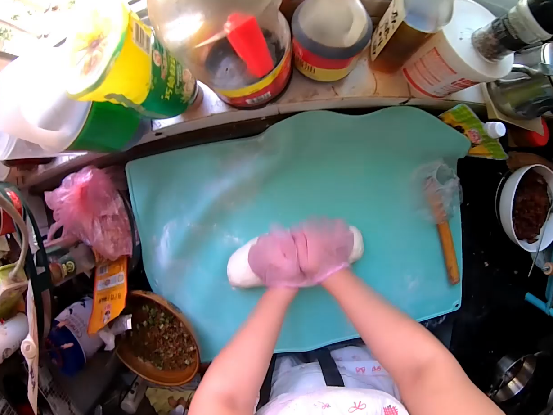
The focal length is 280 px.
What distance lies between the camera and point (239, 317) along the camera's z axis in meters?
0.549

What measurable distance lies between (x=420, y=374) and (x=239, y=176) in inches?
16.36

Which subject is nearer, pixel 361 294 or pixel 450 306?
pixel 361 294

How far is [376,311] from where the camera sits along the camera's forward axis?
361 mm

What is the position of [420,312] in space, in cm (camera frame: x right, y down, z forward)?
(32.5, 23.5, 53.6)

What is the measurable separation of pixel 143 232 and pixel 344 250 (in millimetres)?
402

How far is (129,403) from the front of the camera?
0.725m

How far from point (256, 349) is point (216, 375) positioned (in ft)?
0.243

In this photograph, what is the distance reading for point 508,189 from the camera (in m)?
0.373

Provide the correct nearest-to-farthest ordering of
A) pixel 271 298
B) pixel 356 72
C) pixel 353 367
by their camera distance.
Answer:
pixel 356 72 < pixel 271 298 < pixel 353 367

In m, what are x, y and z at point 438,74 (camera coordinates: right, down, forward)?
(0.200, -0.181, 0.284)

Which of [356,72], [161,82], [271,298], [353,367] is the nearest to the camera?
[161,82]

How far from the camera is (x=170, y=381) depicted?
53.9cm

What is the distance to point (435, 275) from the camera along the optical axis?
20.60 inches

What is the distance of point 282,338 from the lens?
0.501m

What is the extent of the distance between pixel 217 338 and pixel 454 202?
584 millimetres

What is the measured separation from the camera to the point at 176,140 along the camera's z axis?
47.6cm

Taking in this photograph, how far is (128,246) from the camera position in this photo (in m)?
0.491

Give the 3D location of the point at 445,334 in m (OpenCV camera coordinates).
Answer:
(0.452, 0.335, 0.588)

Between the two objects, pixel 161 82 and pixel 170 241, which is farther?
pixel 170 241

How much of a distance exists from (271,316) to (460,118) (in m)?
0.430

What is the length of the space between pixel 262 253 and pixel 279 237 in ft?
0.129

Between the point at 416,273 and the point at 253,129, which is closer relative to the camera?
the point at 253,129
